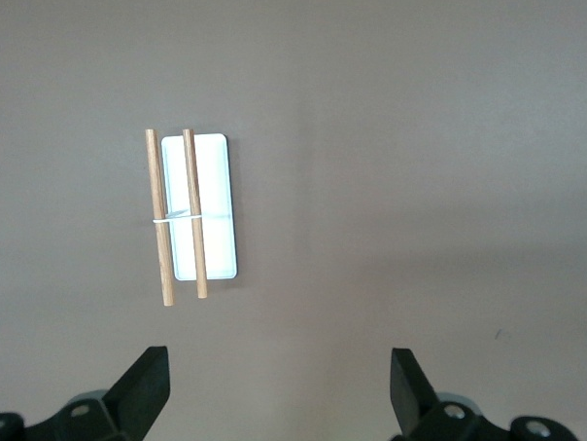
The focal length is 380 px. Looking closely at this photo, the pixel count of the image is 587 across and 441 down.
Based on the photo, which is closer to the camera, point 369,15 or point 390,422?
point 369,15

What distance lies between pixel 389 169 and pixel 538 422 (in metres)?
0.548

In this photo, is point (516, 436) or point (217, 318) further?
point (217, 318)

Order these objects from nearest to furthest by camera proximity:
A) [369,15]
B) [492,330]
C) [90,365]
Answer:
[369,15] → [492,330] → [90,365]

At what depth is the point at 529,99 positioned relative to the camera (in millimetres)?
593

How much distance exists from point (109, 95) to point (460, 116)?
0.573m

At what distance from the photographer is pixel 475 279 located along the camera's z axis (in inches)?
24.80

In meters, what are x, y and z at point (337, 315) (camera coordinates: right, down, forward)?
(0.077, 0.166, 0.649)

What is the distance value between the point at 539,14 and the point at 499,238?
0.354 meters

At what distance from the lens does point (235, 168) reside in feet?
2.064

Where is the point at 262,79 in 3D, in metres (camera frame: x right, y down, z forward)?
(-0.049, -0.226, 0.611)

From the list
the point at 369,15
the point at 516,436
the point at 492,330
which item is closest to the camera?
the point at 516,436

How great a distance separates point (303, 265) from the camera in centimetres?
64.2

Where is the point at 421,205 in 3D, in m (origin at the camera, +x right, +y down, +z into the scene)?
(0.212, -0.024, 0.621)

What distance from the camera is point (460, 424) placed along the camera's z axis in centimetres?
9.6

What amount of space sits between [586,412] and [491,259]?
13.14 inches

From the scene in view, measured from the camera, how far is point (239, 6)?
0.600 meters

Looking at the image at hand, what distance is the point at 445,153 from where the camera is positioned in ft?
1.998

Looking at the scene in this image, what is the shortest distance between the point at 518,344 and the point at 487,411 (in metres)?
0.136

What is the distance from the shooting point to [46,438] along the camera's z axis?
3.99 inches

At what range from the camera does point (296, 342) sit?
2.161ft

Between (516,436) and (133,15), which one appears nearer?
(516,436)

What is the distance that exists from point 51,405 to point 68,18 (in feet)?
2.220
